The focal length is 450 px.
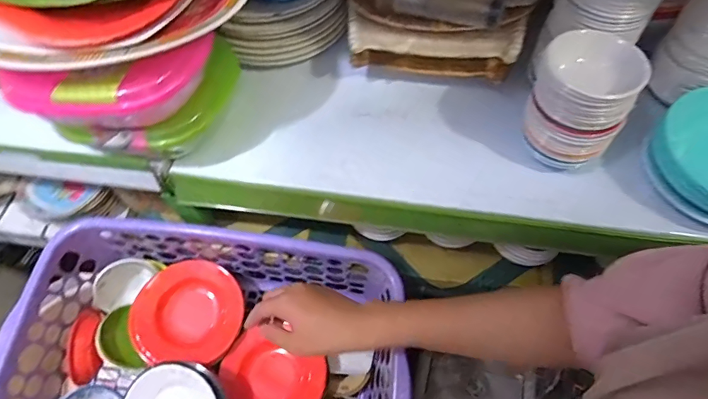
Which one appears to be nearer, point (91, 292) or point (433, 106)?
point (433, 106)

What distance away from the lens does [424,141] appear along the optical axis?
51.6 centimetres

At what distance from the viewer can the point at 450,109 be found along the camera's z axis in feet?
1.748

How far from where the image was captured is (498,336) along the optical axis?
43.9cm

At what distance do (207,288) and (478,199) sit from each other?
0.384m

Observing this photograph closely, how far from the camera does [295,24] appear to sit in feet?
1.704

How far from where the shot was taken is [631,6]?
15.68 inches

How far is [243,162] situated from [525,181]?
31.5 cm

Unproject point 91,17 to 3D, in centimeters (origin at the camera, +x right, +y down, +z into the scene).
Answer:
(-24.1, -16.7, 41.0)

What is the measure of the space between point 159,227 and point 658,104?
606 mm

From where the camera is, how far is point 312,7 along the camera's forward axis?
0.499m

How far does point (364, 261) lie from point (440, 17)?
290 mm

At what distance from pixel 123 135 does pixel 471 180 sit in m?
0.367

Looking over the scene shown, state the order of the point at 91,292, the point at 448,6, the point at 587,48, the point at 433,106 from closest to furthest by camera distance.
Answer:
the point at 587,48, the point at 448,6, the point at 433,106, the point at 91,292

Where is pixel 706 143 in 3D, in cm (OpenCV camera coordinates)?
(35.3, -5.6, 44.7)

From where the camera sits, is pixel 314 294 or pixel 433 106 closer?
pixel 314 294

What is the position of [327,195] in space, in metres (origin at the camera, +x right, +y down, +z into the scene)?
(-0.030, -0.005, 0.495)

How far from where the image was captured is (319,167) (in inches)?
19.77

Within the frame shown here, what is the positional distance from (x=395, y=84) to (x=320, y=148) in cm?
13.0

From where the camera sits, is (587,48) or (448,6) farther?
(448,6)

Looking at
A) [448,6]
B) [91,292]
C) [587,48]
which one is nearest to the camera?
[587,48]

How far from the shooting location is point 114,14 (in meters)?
0.415

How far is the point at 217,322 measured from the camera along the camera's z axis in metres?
0.611
